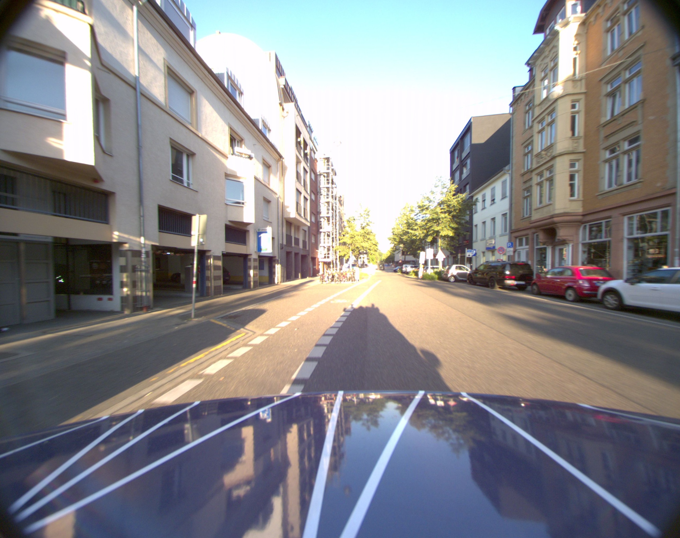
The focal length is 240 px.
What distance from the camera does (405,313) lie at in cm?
828

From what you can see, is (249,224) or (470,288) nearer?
(249,224)

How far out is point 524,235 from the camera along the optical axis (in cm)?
1970

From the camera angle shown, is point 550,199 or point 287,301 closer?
point 287,301

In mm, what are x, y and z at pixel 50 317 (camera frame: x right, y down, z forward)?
(-8343, 1317, 6855)

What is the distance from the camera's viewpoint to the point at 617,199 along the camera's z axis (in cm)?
1207

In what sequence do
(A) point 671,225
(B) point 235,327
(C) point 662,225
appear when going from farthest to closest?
1. (C) point 662,225
2. (A) point 671,225
3. (B) point 235,327

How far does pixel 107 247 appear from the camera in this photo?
7979mm

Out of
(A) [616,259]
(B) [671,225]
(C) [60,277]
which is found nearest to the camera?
(C) [60,277]

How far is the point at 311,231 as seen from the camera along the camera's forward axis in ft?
96.5

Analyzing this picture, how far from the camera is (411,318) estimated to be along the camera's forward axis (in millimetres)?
7686

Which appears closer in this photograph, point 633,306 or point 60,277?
point 633,306

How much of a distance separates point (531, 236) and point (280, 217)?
66.2ft

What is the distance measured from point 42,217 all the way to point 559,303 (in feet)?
57.8

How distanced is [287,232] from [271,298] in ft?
36.2

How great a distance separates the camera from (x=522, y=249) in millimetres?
20328

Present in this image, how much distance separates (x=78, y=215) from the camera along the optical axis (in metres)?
7.94

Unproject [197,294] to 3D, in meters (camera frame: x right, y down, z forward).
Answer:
(-7.67, 1.19, 12.73)

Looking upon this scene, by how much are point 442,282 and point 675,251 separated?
11604mm

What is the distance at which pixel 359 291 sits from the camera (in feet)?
48.0

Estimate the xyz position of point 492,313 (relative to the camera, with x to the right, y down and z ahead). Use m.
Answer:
(5.08, 1.42, 8.05)

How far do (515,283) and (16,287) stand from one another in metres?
19.8

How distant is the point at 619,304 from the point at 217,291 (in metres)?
15.8
